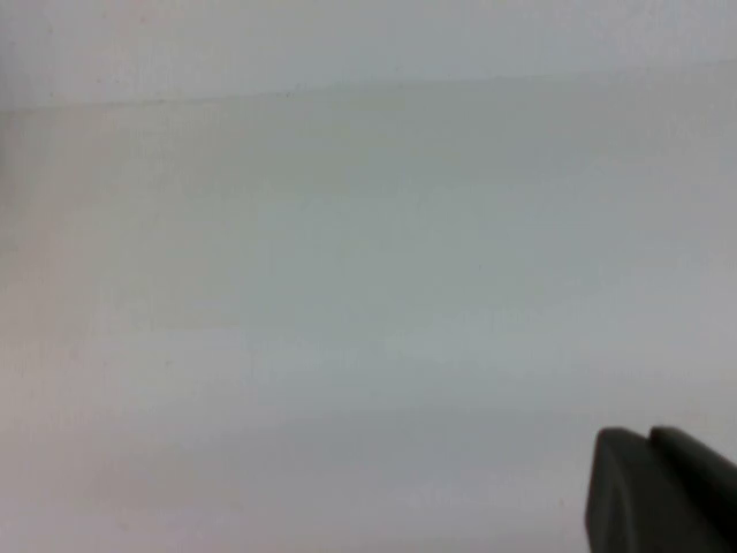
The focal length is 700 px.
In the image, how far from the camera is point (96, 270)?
37.3cm

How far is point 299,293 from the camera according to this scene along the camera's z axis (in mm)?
355

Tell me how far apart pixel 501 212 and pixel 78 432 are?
0.822 ft

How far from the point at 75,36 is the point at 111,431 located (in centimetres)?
38.2

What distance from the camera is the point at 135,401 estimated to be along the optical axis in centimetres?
30.3

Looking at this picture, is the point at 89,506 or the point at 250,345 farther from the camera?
the point at 250,345

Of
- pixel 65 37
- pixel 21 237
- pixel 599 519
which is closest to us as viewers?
pixel 599 519

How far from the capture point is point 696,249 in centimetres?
37.8

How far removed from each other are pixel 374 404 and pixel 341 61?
13.97 inches

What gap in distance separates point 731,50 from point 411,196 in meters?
0.334

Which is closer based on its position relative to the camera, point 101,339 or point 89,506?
point 89,506

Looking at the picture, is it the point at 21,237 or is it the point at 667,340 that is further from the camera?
the point at 21,237

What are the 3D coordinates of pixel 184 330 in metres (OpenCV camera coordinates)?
(-0.087, 0.018, 0.336)

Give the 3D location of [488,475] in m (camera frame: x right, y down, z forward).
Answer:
(0.047, 0.071, 0.271)

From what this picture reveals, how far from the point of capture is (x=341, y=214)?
0.408 metres

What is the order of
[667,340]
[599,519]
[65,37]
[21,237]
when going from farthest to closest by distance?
[65,37] → [21,237] → [667,340] → [599,519]

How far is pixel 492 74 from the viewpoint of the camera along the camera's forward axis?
0.567 meters

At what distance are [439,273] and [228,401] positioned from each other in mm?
129

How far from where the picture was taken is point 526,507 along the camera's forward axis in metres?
0.260

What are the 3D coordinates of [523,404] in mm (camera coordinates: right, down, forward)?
(66, 48, 297)

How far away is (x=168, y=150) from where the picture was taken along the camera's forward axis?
18.52 inches

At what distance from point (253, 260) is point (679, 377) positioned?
0.707ft

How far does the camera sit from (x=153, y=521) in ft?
0.851
